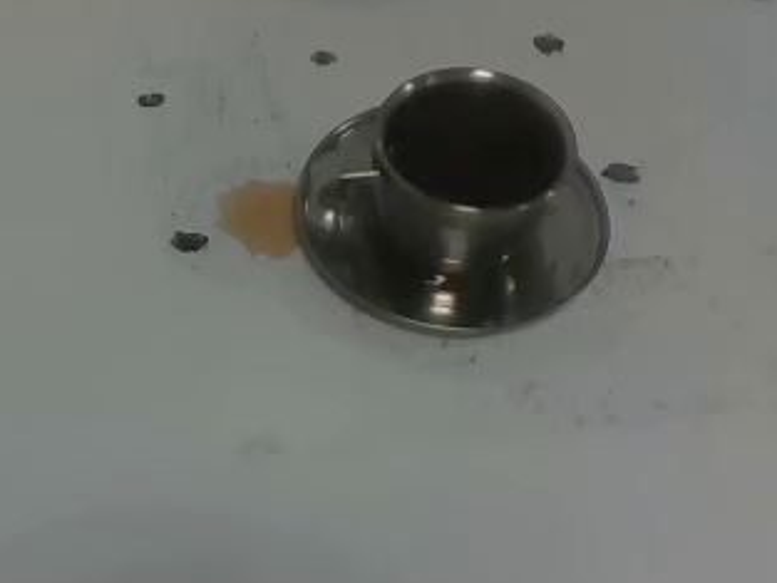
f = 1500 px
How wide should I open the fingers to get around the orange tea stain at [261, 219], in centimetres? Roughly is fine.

My estimate is 2 cm.

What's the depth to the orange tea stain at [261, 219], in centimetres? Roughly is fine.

Estimated at 46 cm.

